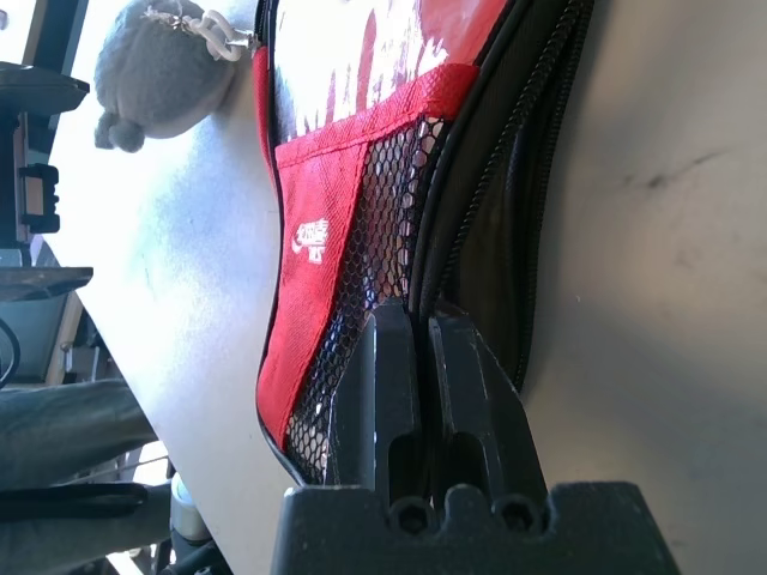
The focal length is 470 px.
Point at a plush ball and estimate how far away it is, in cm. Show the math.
Location: (158, 80)
Endpoints: (95, 76), (233, 76)
Apparent span = 233 - 95 = 138 px
Real span ~ 8.4 cm
Distance = focal length * real span / apparent span = 470 * 8.4 / 138 = 28.6 cm
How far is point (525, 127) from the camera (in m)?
0.132
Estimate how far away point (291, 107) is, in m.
0.220
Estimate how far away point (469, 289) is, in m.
0.133
